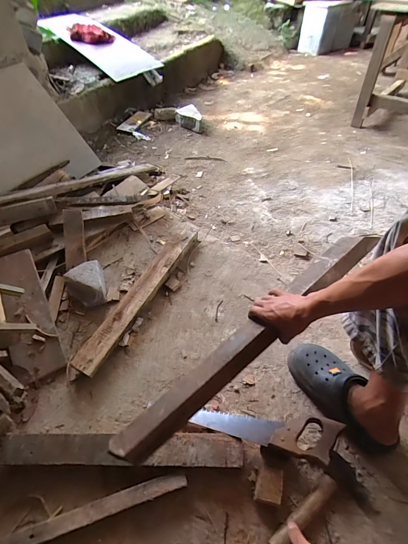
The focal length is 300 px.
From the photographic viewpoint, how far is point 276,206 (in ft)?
4.27

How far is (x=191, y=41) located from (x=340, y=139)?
4.430ft

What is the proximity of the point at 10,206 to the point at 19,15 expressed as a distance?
2.752 feet

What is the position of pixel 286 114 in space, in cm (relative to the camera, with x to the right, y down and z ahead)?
(55.1, -105.6, 199.7)

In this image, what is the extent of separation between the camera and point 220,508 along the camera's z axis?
588 millimetres

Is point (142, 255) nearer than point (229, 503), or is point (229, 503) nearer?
point (229, 503)

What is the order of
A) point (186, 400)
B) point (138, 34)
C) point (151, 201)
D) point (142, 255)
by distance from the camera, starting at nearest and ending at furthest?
point (186, 400) < point (142, 255) < point (151, 201) < point (138, 34)

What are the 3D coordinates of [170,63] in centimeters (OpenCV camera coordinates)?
(-19.2, -119.1, 170.4)

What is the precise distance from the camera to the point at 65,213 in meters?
1.01

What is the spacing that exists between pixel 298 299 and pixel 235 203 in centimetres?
79.0

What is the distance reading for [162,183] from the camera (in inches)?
51.95

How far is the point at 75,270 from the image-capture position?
90.1 cm

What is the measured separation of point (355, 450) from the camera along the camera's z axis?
64.4 centimetres

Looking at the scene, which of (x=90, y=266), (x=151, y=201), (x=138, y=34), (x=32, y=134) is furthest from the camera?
(x=138, y=34)

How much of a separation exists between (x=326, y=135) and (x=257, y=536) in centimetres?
194.8

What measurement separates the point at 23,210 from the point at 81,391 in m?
0.67

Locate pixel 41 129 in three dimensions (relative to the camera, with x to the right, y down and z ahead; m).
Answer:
(-0.707, -0.617, 1.294)

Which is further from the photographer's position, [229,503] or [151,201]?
[151,201]

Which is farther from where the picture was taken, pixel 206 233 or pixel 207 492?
pixel 206 233

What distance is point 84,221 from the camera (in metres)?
1.06

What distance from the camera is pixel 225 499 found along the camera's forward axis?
597mm

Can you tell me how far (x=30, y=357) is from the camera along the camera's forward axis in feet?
2.54

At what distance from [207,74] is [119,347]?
227.2 cm
